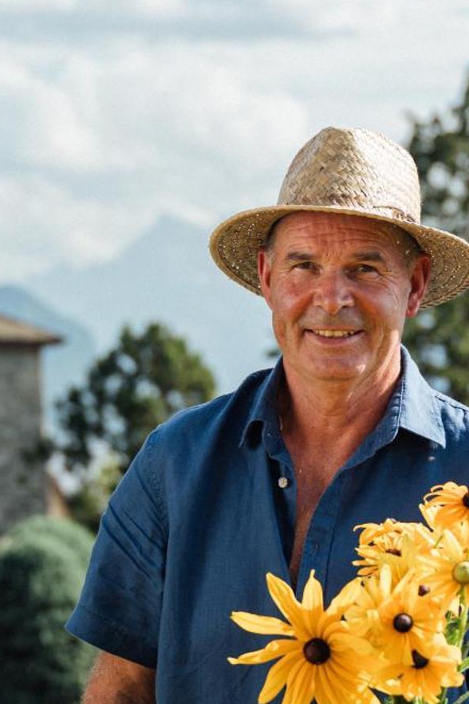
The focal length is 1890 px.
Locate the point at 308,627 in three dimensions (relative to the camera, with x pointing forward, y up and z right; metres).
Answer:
(2.13, -0.31, 0.08)

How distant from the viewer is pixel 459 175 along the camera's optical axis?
20435 mm

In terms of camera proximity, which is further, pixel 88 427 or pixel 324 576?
pixel 88 427

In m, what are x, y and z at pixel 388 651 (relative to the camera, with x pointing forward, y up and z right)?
(2.02, -0.32, 0.17)

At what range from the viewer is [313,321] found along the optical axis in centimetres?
292

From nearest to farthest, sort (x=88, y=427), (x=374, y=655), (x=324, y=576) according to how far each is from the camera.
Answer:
1. (x=374, y=655)
2. (x=324, y=576)
3. (x=88, y=427)

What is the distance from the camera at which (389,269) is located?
298 cm

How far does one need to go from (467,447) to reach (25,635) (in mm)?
18041

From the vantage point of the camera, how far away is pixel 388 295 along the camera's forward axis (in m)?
2.97

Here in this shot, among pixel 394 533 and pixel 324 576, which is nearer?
pixel 394 533

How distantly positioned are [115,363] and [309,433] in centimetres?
2599

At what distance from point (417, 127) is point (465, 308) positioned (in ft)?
6.65

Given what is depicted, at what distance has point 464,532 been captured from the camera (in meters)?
2.15

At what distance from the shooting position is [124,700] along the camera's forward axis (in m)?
3.12

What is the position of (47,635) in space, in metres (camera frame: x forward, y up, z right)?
(20.29, -3.06, -2.02)

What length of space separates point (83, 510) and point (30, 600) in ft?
28.0

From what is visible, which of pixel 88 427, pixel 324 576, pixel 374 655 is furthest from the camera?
pixel 88 427

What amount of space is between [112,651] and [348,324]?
2.25ft

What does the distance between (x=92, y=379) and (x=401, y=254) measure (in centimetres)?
2644

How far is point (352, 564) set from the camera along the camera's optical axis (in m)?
2.83

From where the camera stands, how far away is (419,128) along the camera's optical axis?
67.7 ft

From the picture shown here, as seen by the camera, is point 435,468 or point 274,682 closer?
point 274,682

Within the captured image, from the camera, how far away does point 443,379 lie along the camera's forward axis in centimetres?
2022
